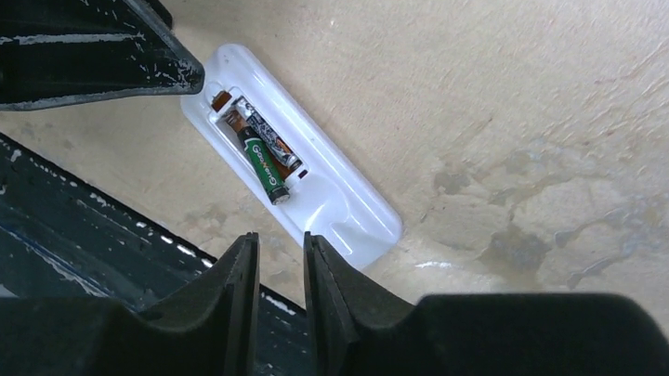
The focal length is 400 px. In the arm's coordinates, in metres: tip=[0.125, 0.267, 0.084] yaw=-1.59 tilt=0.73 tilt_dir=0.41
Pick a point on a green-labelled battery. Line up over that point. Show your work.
Green-labelled battery: pixel (255, 150)
Going straight down, the gripper lands at: (320, 205)
Error right in the picture ≈ -0.033 m
Error up in the picture ≈ 0.026 m
Picture right, in the arm's axes = (cos(yaw), sin(yaw)) = (cos(-1.59), sin(-1.59)) = (-0.019, -1.000)
Picture up, in the arm's axes = (-sin(yaw), cos(yaw)) = (1.000, -0.019)
Move = error right · picture right + error up · picture up = -0.033 · (-0.019, -1.000) + 0.026 · (1.000, -0.019) = (0.027, 0.033) m
Target = tip + move = (0.125, 0.267) + (0.027, 0.033) = (0.152, 0.300) m
Distance to move = √(0.027² + 0.033²) = 0.043 m
Lined up to begin with (within 0.02 m)? 0.043 ≥ 0.02, so no
